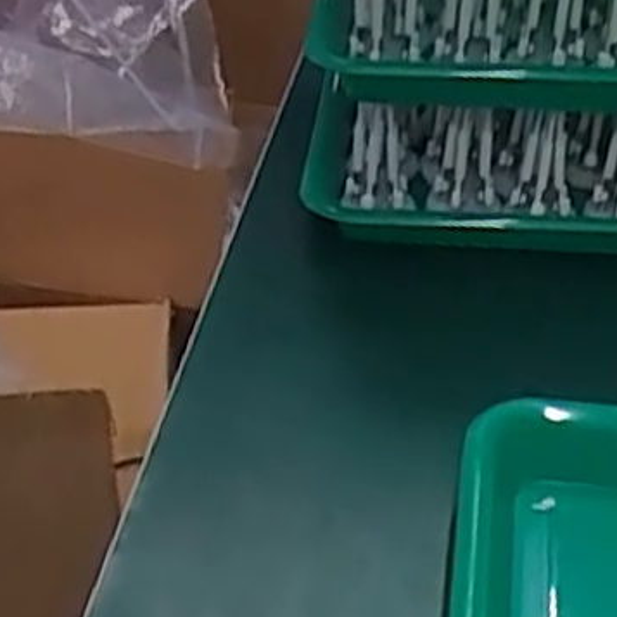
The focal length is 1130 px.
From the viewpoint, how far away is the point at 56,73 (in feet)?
1.850

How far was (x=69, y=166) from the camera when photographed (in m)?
0.836

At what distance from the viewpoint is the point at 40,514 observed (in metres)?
0.594

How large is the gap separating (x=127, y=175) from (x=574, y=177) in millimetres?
357

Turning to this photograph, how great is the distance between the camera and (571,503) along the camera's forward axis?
1.428 feet

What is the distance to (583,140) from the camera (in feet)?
1.915

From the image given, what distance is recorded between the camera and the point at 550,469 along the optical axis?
1.409ft

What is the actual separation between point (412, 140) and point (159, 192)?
0.240 meters

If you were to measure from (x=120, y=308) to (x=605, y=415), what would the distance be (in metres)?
0.525

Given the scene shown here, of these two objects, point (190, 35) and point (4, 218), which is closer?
point (190, 35)

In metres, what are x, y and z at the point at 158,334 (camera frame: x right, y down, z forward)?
(-0.114, 0.020, 0.879)

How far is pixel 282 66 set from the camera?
3.652 ft

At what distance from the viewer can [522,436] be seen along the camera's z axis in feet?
1.396

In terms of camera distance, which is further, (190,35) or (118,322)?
(118,322)

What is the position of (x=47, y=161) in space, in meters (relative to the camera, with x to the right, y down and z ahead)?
(-0.190, -0.108, 0.842)

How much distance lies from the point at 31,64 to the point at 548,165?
26.1cm

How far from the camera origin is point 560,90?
49.9 cm

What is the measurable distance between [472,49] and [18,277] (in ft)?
1.572

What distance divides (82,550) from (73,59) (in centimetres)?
25.1

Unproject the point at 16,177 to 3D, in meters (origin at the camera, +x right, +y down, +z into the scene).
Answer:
(-0.215, -0.098, 0.855)
